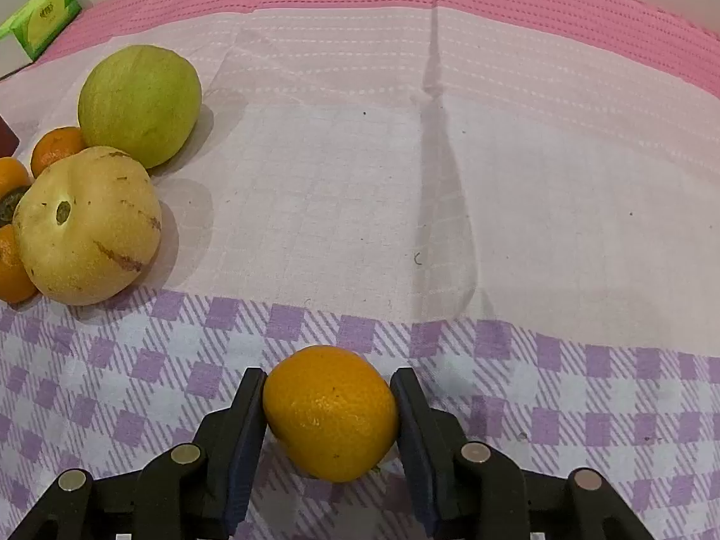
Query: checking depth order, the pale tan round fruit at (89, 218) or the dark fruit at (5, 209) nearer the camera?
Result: The pale tan round fruit, I think.
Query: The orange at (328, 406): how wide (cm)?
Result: 3.2 cm or so.
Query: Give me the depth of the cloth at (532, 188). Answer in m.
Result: Maybe 0.153 m.
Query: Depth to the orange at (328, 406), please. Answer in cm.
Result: That's 9.4 cm.
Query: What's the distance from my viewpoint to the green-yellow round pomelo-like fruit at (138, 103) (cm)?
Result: About 14.6 cm from the camera.
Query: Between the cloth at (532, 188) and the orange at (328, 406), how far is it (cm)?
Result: The distance is about 12.9 cm.
